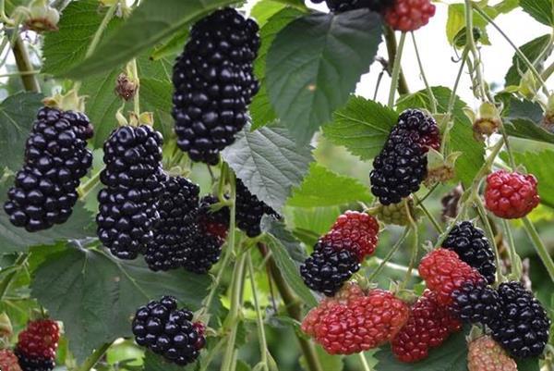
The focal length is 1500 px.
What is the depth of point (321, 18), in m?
0.358
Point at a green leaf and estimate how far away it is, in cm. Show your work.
Position in the image: (104, 293)
Opposite edges: (34, 297), (208, 286)
Span in the image = √((208 - 34)² + (297 - 286)²) = 174 px
Actual span ≈ 5.6 cm
Distance from the camera = focal length · actual span / span in the image = 1500 · 5.6 / 174 = 48.3 cm
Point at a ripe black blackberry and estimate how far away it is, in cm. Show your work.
Position in the image: (215, 84)
Opposite edges: (197, 160), (232, 8)
Span in the image = √((232 - 197)² + (160 - 8)²) = 156 px
Actual span ≈ 3.6 cm
Distance from the camera = focal length · actual span / span in the image = 1500 · 3.6 / 156 = 34.6 cm
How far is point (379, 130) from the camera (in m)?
0.458
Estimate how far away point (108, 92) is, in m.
0.491
